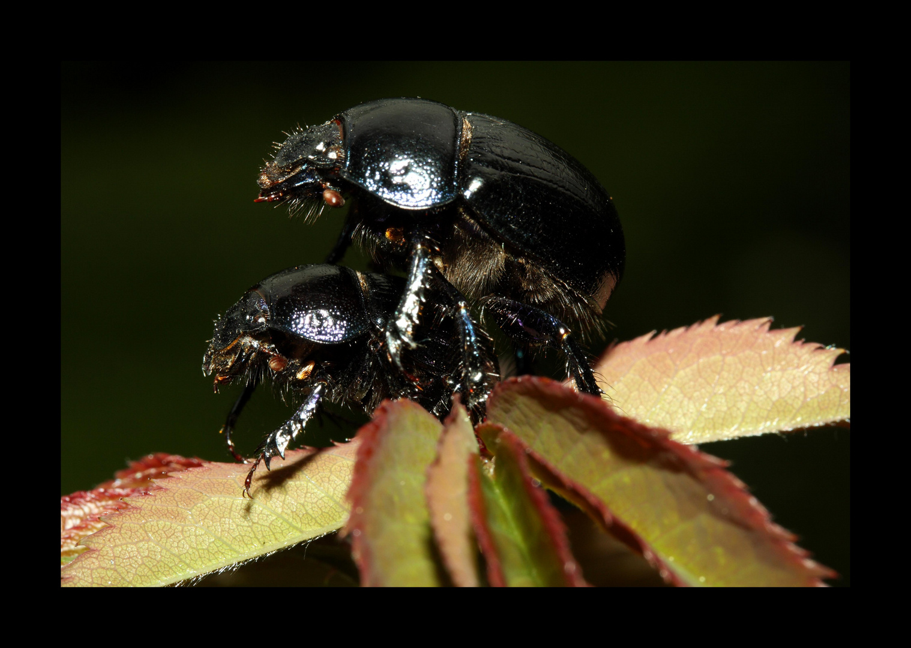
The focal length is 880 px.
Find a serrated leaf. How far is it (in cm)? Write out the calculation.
Location: (648, 489)
Edge pixels: (495, 393), (817, 582)
Span in the image = √((817 − 495)² + (582 − 393)²) = 373 px
Actual span ≈ 1.8 cm
Distance from the camera = focal length × actual span / span in the image = 880 × 1.8 / 373 = 4.2 cm
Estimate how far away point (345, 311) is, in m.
0.06
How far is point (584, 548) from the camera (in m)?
0.05
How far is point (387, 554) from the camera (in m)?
0.04
